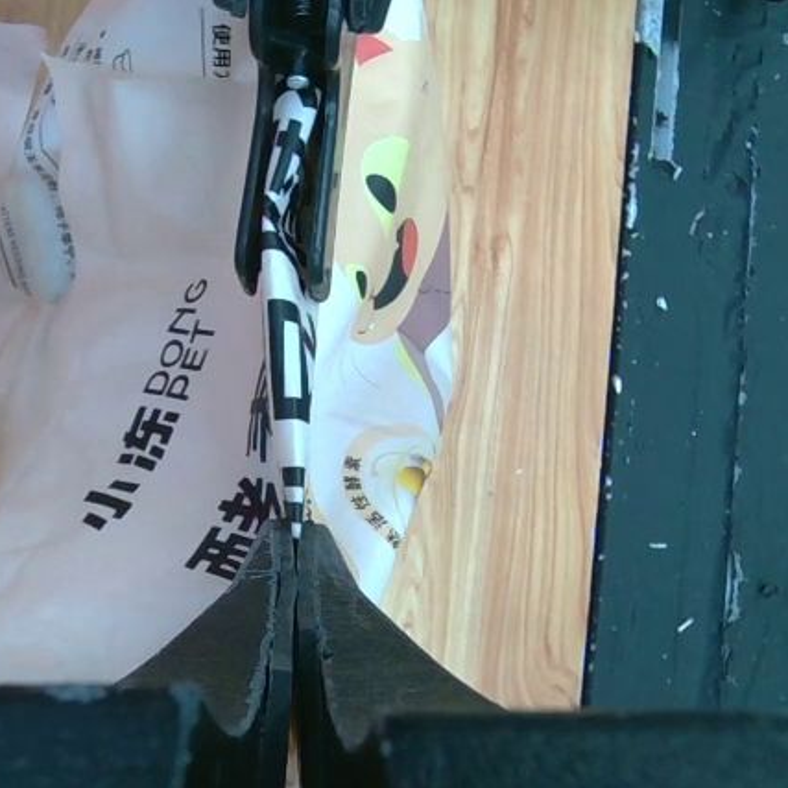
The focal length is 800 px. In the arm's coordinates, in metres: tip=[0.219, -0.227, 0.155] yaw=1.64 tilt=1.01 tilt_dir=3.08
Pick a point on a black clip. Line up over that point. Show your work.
Black clip: at (303, 41)
Spot straight below the gripper: (210, 533)
Error right in the image ≈ -0.005 m, ignoring height (the point only appears right of the landing spot because of the viewpoint)
Error up in the image ≈ 0.085 m
Image right, in the arm's axes = (cos(yaw), sin(yaw)) = (cos(1.64), sin(1.64)) = (-0.069, 0.998)
Image up, in the arm's axes = (-sin(yaw), cos(yaw)) = (-0.998, -0.069)
Move = error right * image right + error up * image up = -0.005 * (-0.069, 0.998) + 0.085 * (-0.998, -0.069) = (-0.084, -0.011) m
New position = tip + move = (0.219, -0.227) + (-0.084, -0.011) = (0.135, -0.238) m
Length of the move = sqrt((-0.084)^2 + (-0.011)^2) = 0.085 m
Lined up before the move (within 0.02 m)? 0.085 >= 0.02, so no
